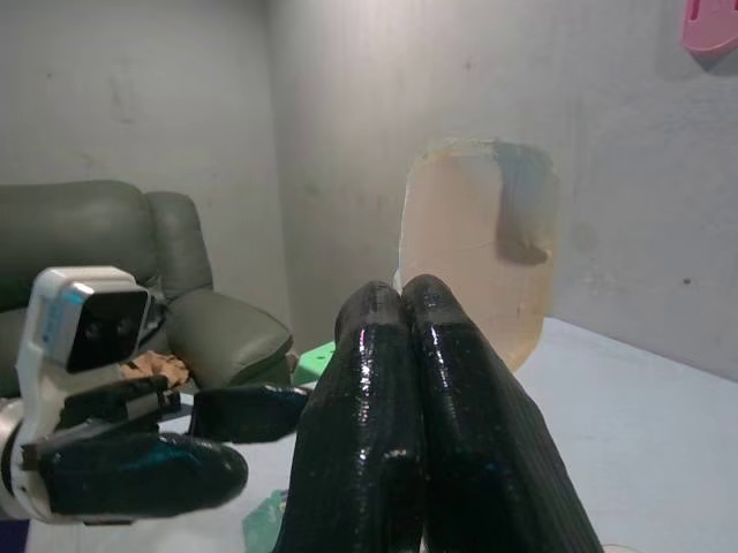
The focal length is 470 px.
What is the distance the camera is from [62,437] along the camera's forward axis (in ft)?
0.618

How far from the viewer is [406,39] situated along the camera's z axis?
39.47 inches

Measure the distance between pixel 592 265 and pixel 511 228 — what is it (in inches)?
28.71

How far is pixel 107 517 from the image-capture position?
0.172 m

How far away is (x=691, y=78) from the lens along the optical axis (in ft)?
1.995

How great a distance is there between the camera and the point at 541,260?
0.156 m

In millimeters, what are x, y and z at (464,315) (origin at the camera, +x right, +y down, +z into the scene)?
(17, 7, 80)

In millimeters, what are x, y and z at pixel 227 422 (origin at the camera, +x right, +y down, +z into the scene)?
(-71, 76, 237)

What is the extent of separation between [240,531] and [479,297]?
326 mm

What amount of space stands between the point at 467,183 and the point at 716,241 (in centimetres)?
65.0

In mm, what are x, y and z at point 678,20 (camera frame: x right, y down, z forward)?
(407, -330, 605)

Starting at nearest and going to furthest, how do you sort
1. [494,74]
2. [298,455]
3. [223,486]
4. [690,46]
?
[298,455]
[223,486]
[690,46]
[494,74]

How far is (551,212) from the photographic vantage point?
0.155 meters

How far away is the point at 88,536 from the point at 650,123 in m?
0.819

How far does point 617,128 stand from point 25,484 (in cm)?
80.9

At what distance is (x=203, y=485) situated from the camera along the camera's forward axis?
156mm

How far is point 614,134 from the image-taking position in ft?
2.383

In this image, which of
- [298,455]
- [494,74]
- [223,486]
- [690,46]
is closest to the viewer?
[298,455]

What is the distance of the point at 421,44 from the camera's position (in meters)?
0.971

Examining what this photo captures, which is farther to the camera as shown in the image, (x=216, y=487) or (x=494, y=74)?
(x=494, y=74)

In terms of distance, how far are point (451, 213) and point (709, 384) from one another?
27.01 inches

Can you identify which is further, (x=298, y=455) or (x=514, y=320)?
(x=514, y=320)

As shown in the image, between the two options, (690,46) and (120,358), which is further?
(690,46)
